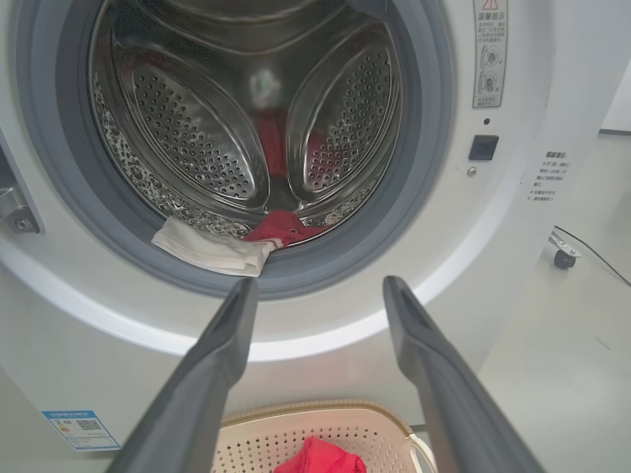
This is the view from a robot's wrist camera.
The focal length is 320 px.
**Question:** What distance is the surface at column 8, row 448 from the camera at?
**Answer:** 38.4 centimeters.

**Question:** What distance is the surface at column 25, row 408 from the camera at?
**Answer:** 41.8 centimeters.

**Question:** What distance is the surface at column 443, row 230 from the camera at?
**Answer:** 31.5 centimeters.

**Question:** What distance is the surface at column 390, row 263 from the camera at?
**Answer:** 33.7 centimeters.

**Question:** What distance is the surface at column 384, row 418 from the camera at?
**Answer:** 38.9 centimeters.

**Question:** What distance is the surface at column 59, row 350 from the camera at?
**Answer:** 32.7 centimeters.

